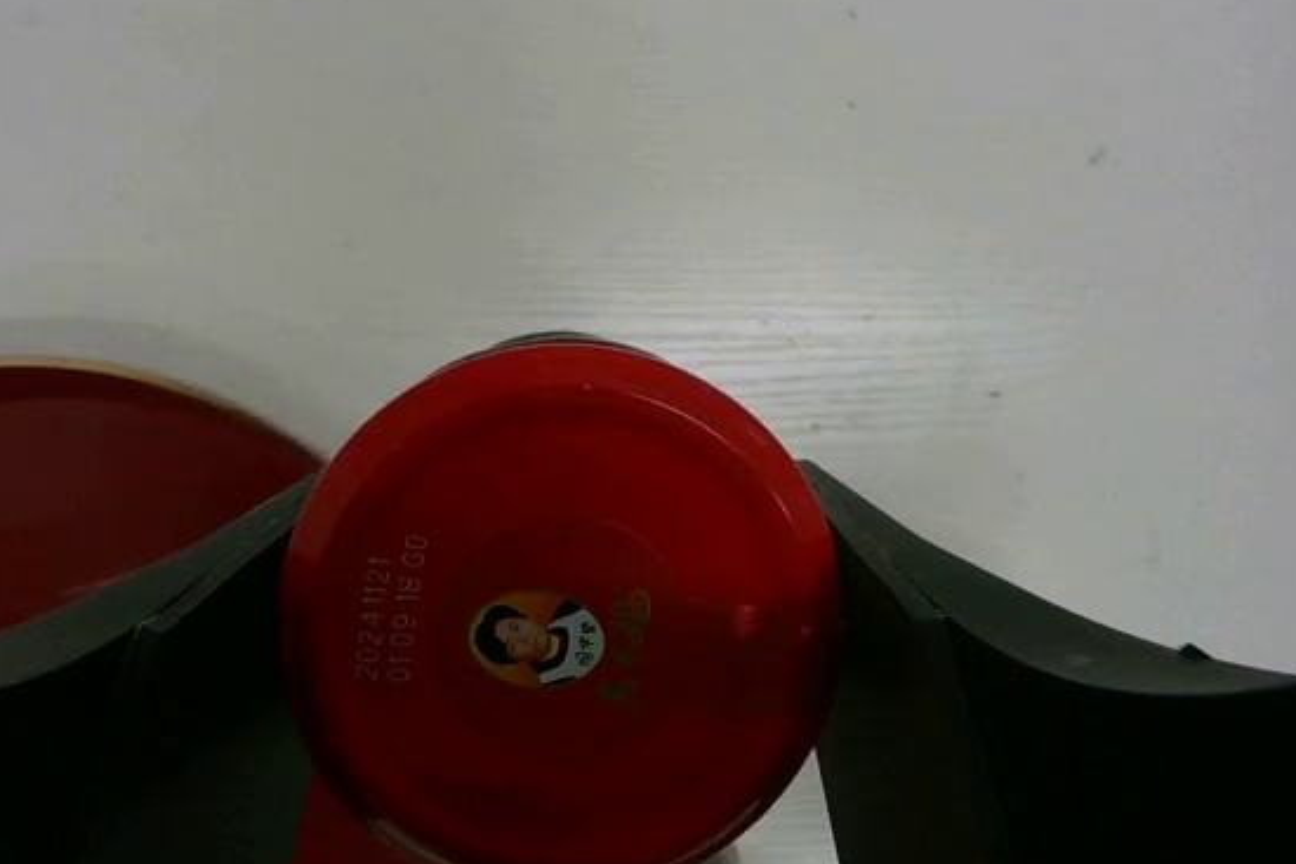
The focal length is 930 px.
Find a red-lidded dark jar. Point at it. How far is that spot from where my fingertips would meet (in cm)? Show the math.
Where the fingertips would meet: at (566, 488), depth ≈ 14.9 cm
Red-lidded dark jar: at (564, 589), depth ≈ 10.2 cm
Ahead = object depth - fingertip depth = 10.2 - 14.9 = -4.7 cm
Right of the fingertips ≈ 0.1 cm
Down from the fingertips ≈ 0.5 cm
Straight-line distance = √(ahead² + right² + down²) = √((-4.7)² + 0.1² + 0.5²) = 4.7 cm
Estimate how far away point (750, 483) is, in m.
0.106
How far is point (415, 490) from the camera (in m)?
0.102
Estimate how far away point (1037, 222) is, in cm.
31.8
